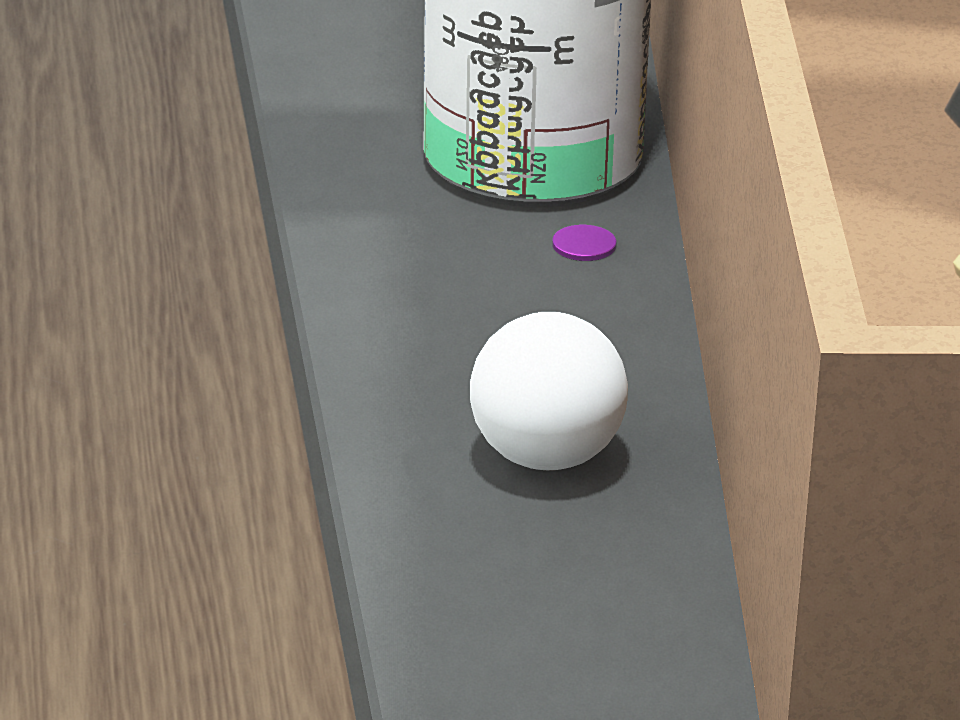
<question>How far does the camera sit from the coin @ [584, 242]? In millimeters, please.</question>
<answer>roughly 854 mm</answer>
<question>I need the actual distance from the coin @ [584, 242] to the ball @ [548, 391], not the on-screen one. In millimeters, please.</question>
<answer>roughly 130 mm</answer>
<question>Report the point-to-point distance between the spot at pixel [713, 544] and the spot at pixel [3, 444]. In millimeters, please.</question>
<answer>roughly 1755 mm</answer>
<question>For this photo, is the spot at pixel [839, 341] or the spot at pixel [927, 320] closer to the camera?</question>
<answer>the spot at pixel [839, 341]</answer>
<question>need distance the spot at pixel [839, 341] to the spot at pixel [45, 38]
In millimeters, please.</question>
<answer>roughly 2576 mm</answer>
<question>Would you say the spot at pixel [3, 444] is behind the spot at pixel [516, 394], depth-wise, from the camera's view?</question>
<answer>yes</answer>
